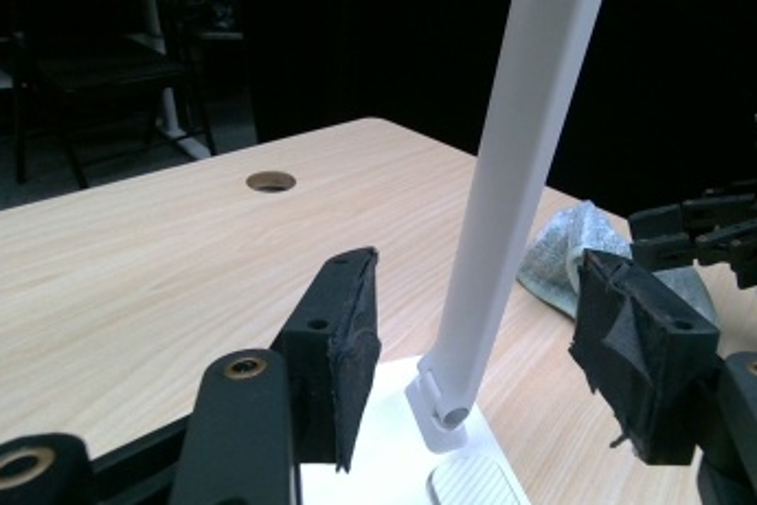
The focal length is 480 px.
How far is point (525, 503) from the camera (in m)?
0.23
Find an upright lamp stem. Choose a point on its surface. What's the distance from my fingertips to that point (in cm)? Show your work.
Where the fingertips would meet: pixel (478, 295), depth ≈ 11.4 cm
Upright lamp stem: pixel (501, 207), depth ≈ 18.5 cm
Ahead = object depth − fingertip depth = 18.5 − 11.4 = 7.1 cm
Right of the fingertips ≈ 1.5 cm
Down from the fingertips ≈ -2.9 cm
Straight-line distance = √(ahead² + right² + down²) = √(7.1² + 1.5² + (-2.9)²) = 7.8 cm
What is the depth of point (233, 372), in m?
0.07
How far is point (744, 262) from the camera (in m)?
0.32
